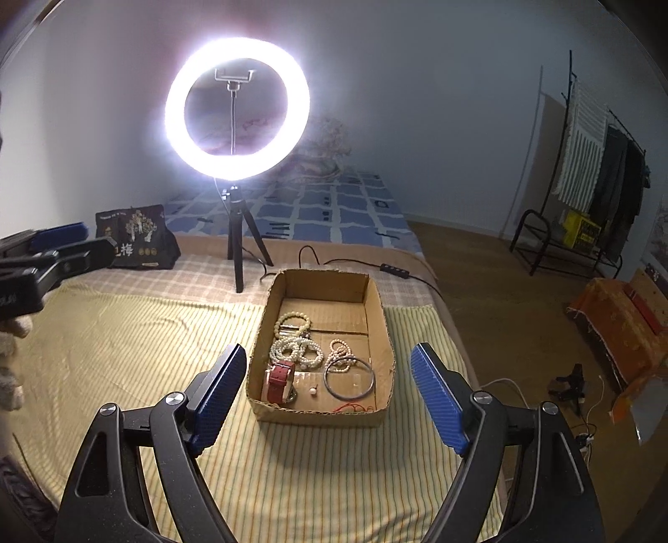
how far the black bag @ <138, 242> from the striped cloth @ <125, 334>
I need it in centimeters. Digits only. 23.9
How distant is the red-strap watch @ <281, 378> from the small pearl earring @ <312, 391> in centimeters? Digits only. 6.3
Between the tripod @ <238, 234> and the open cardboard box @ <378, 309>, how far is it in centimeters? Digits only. 29.4
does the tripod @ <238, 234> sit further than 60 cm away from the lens No.
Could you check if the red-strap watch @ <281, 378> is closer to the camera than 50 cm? Yes.
